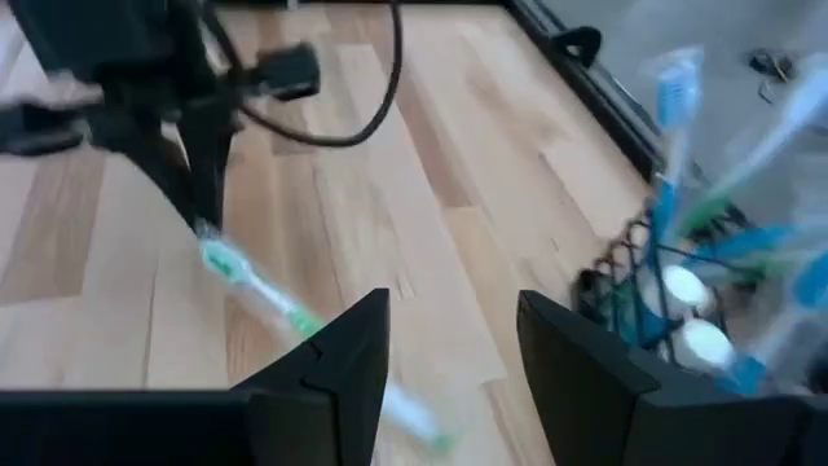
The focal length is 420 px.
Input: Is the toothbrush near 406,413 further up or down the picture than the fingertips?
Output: down
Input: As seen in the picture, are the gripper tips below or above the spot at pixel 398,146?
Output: below
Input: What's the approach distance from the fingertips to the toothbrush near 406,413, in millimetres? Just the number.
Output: 106
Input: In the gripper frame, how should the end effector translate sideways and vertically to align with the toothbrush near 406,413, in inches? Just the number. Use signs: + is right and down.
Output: (-0.6, 5.4)
